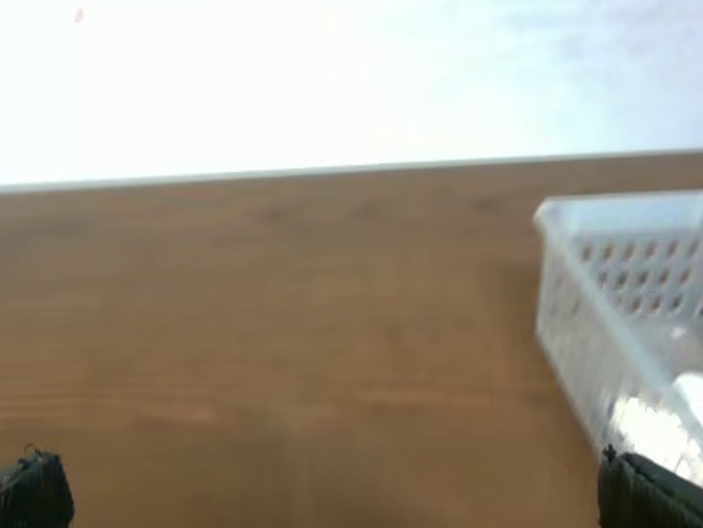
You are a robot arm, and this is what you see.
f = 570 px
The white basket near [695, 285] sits 350 mm from the gripper's fingertips.
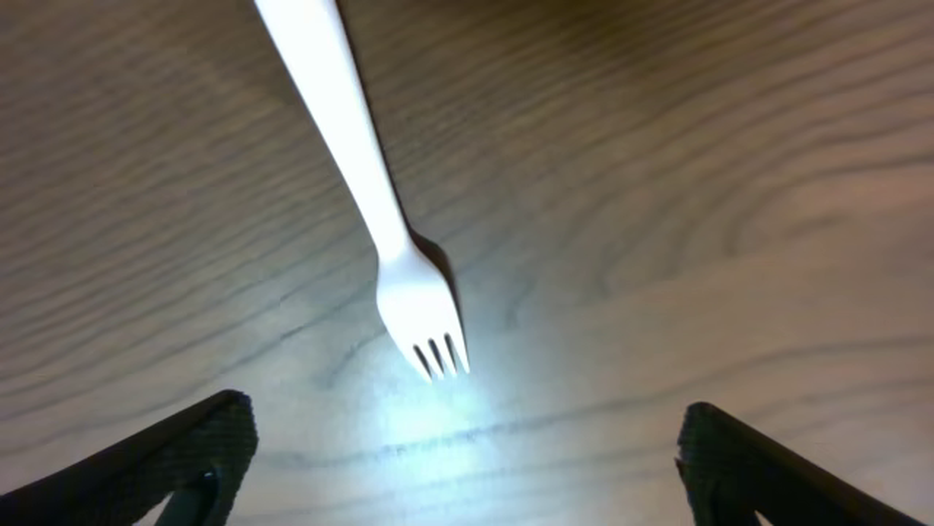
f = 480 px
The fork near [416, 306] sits 80 mm from the gripper's fingertips.
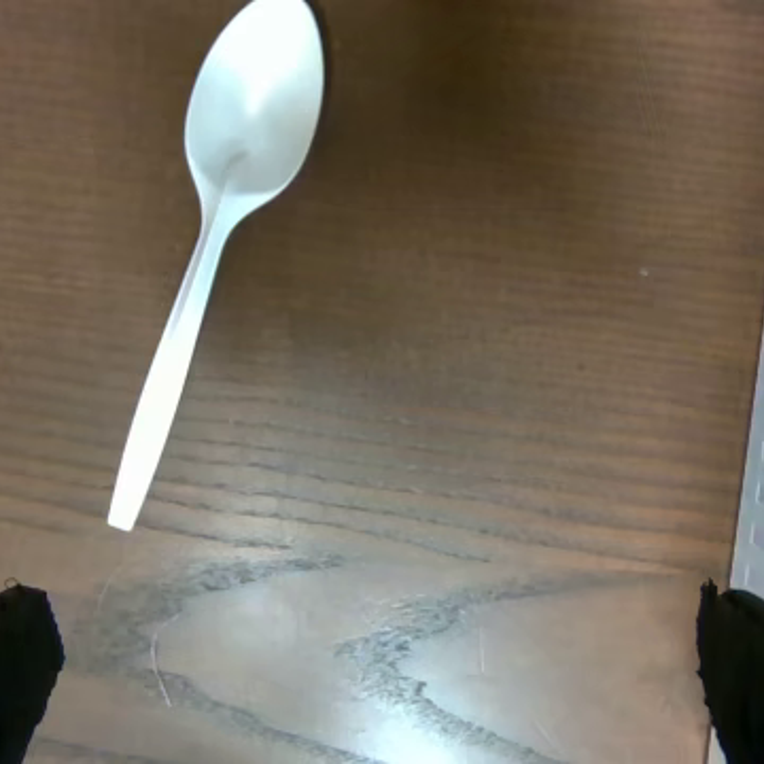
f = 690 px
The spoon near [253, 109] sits 164 mm from the gripper's fingertips.
